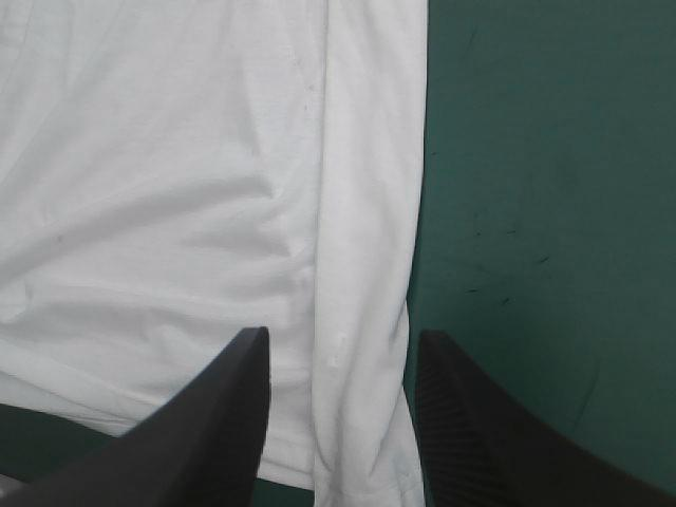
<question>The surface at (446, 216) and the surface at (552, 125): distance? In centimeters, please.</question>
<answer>8.1 cm</answer>
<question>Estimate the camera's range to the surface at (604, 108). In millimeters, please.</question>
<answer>304 mm</answer>
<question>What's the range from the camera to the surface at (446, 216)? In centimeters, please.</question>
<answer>32.1 cm</answer>
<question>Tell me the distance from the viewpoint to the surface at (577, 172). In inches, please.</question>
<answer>11.9 in</answer>
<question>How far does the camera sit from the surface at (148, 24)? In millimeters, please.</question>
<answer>411 mm</answer>
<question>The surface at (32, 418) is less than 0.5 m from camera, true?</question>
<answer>Yes</answer>
